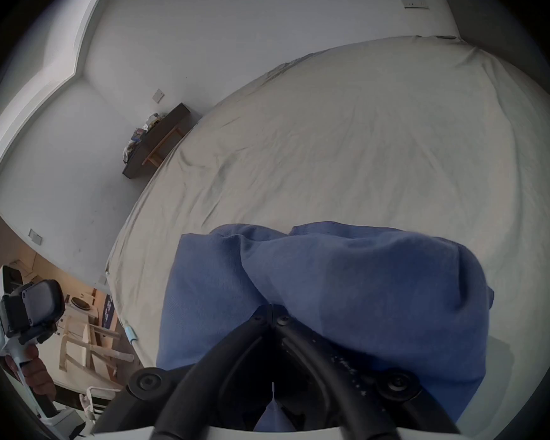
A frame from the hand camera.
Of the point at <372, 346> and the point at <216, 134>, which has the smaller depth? The point at <372, 346>.
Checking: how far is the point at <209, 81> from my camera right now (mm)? Approx. 1138 millimetres.
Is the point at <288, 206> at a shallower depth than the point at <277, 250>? No.
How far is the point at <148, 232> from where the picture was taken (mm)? Approx. 389 millimetres.
